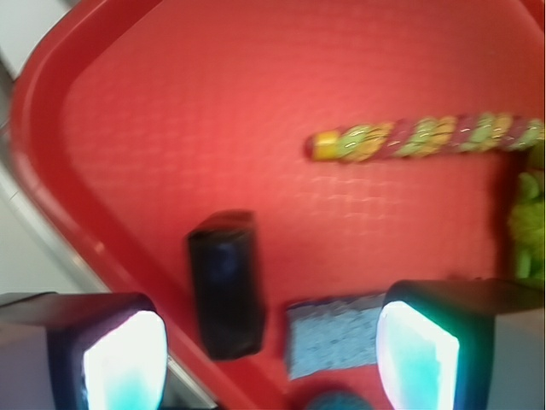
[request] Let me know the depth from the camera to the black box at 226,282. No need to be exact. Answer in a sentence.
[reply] The range from the camera to the black box at 226,282 is 92 millimeters.
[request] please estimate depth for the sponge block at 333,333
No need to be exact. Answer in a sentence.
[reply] The distance between the lens and the sponge block at 333,333 is 117 millimeters.
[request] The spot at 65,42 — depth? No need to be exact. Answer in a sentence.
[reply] Looking through the camera, the spot at 65,42 is about 117 millimeters away.
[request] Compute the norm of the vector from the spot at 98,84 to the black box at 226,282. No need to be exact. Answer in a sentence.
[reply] A string stretched from the spot at 98,84 to the black box at 226,282 would measure 115 millimeters.
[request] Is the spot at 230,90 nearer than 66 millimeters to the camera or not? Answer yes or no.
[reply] no
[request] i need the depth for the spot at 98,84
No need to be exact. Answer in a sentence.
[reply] The camera is separated from the spot at 98,84 by 131 millimeters.
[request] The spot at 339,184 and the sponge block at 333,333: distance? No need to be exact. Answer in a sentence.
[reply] The actual distance between the spot at 339,184 and the sponge block at 333,333 is close to 68 millimeters.
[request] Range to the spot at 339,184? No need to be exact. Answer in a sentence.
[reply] The photo places the spot at 339,184 at a depth of 136 millimeters.
